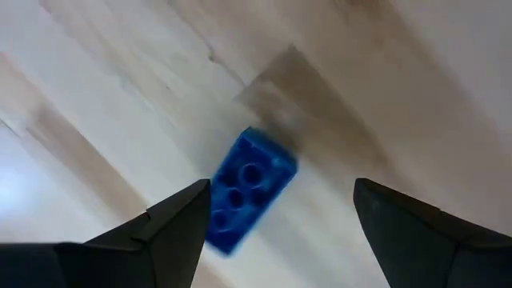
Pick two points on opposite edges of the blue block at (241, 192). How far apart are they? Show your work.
Physical size ≈ 3.1 cm
Opposite edges: (216, 173), (265, 210)
Apparent size = √((265 - 216)² + (210 - 173)²) = 61 px
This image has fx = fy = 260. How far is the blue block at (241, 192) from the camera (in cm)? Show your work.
Depth = focal length × physical size / apparent size = 260 × 3.1 / 61 = 13.2 cm
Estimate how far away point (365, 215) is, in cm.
9.7
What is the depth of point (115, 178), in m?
0.176
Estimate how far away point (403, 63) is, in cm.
12.5
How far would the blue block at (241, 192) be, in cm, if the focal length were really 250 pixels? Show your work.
Depth = focal length × physical size / apparent size = 250 × 3.1 / 61 = 12.7 cm
